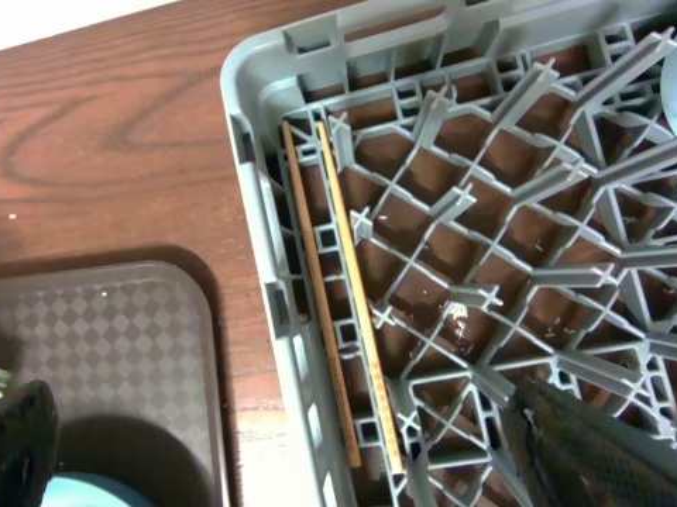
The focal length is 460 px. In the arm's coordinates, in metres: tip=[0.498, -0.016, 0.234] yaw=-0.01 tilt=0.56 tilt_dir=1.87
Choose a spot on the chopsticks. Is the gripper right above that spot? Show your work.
Chopsticks: pixel (351, 265)
Going straight down, the gripper lands at: (337, 337)
Offset right in the image ~ 0.011 m
Offset up in the image ~ 0.048 m
Image right, in the arm's axes = (cos(yaw), sin(yaw)) = (cos(-0.01), sin(-0.01)) = (1.000, -0.010)
Image up, in the arm's axes = (-sin(yaw), cos(yaw)) = (0.010, 1.000)
Move = offset right * image right + offset up * image up = 0.011 * (1.000, -0.010) + 0.048 * (0.010, 1.000) = (0.011, 0.048) m
Target = tip + move = (0.498, -0.016) + (0.011, 0.048) = (0.509, 0.032) m
Distance to move = sqrt(0.011**2 + 0.048**2) = 0.049 m
Lined up (within 0.02 m)? 0.049 >= 0.02, so no
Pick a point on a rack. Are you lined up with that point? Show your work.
Rack: pixel (251, 85)
Going straight down, the gripper lands at: (337, 337)
Offset right in the image ~ -0.046 m
Offset up in the image ~ 0.153 m
Image right, in the arm's axes = (cos(yaw), sin(yaw)) = (cos(-0.01), sin(-0.01)) = (1.000, -0.010)
Image up, in the arm's axes = (-sin(yaw), cos(yaw)) = (0.010, 1.000)
Move = offset right * image right + offset up * image up = -0.046 * (1.000, -0.010) + 0.153 * (0.010, 1.000) = (-0.044, 0.153) m
Target = tip + move = (0.498, -0.016) + (-0.044, 0.153) = (0.454, 0.137) m
Distance to move = sqrt((-0.044)**2 + 0.153**2) = 0.159 m
Lined up (within 0.02 m)? 0.159 >= 0.02, so no
